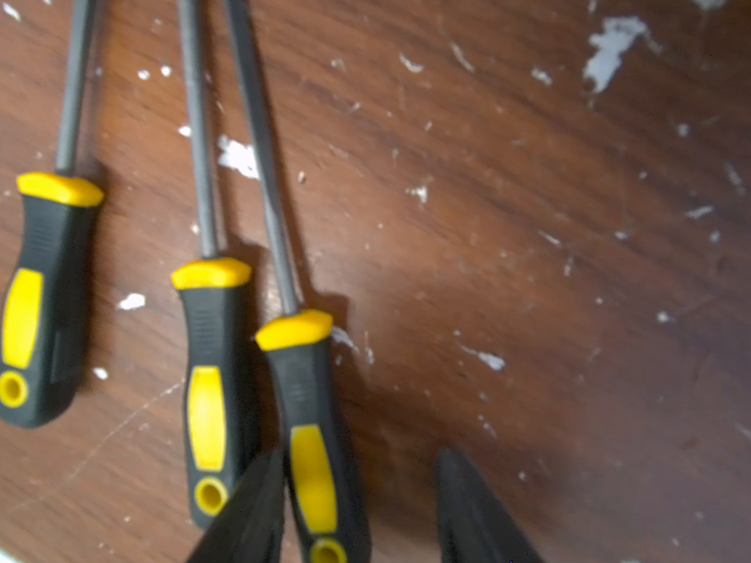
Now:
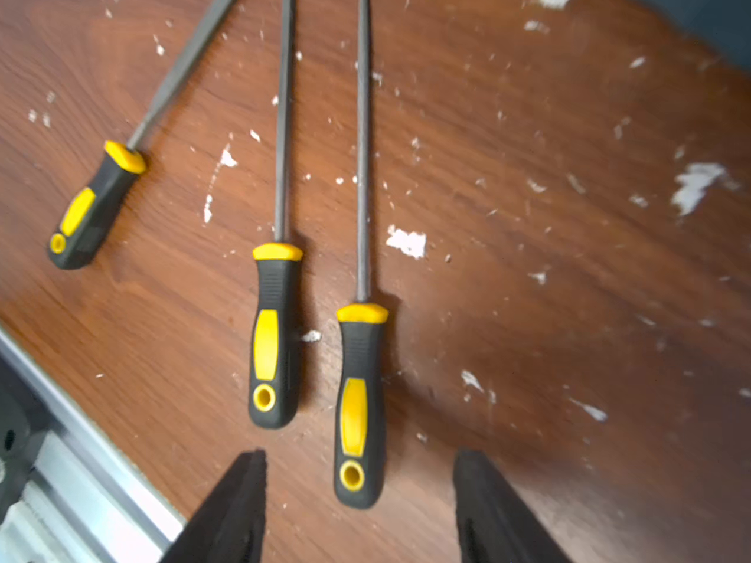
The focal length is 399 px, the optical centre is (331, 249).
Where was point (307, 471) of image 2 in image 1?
[150, 474]
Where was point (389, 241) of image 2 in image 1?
[222, 159]
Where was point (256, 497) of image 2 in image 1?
on the gripper
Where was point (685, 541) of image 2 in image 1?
[588, 496]
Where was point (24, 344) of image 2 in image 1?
out of view
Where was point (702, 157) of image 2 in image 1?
[620, 8]
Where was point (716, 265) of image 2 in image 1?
[633, 158]
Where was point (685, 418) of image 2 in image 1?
[593, 355]
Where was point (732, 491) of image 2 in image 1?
[641, 434]
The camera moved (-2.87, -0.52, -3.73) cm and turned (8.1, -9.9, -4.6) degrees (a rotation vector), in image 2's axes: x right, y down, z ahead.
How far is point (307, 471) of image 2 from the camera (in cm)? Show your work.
Same point in image 1: (150, 474)
Lens distortion: small, but non-square pixels can throw off triangulation
Estimated depth ≈ 14.9 cm
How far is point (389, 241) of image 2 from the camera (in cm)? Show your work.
Same point in image 1: (222, 159)
Lens distortion: small
With the camera's turn undone = (222, 159) rotated by (-8.1, 9.9, 4.6) degrees = (300, 213)
Shift in x = 300 − 389 = -89 px
Pixels from centre = 300 − 331 = -31 px
Depth = (focal length × move right − pixels from centre × move ahead) / shift = (399 × (-2.87) − (-31) × (-3.73)) / (-89) = (-1145.13 − 115.63) / (-89) = -1260.76 / (-89) = 14.2 cm
